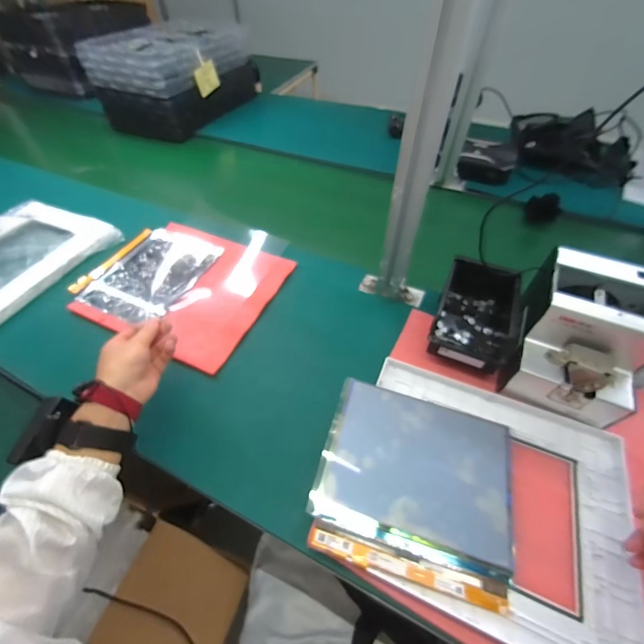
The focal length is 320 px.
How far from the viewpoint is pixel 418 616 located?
31.8 cm

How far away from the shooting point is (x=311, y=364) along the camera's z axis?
515 mm

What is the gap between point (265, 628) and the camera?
17.61 inches

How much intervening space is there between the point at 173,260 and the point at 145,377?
1.023 feet

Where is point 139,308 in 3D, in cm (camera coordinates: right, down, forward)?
(-31.3, -2.2, 55.3)

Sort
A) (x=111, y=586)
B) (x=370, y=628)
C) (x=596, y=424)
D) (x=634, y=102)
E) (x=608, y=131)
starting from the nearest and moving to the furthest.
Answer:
(x=596, y=424), (x=370, y=628), (x=111, y=586), (x=608, y=131), (x=634, y=102)

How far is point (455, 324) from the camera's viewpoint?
52.4cm

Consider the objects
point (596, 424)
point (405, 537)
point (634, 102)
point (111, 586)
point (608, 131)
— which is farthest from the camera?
point (634, 102)

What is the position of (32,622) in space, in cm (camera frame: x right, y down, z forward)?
(-22.4, 23.3, 25.0)

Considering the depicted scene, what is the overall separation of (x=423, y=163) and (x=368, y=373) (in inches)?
23.85

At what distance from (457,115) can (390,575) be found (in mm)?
824

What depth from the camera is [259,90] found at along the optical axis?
123.3cm

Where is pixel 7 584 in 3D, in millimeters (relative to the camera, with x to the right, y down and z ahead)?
(-247, 206, 253)

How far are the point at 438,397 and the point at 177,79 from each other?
1.076 metres

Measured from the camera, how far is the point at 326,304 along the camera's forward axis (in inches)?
22.05

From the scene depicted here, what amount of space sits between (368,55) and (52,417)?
9.205 ft

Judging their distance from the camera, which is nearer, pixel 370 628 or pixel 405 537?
pixel 405 537

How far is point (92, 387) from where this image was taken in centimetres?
33.2

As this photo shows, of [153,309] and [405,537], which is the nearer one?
[405,537]

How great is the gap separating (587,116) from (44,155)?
1933 mm

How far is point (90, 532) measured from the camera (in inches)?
11.54

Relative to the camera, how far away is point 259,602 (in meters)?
0.467
